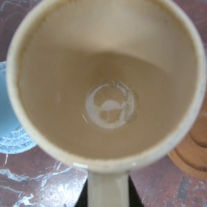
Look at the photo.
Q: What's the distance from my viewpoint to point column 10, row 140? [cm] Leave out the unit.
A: 14.8
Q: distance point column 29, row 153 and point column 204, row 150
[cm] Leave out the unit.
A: 21.4
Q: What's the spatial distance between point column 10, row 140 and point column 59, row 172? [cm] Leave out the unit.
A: 7.2
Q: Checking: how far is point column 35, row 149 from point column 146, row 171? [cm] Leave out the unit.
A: 14.3
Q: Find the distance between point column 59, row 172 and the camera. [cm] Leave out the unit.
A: 14.9
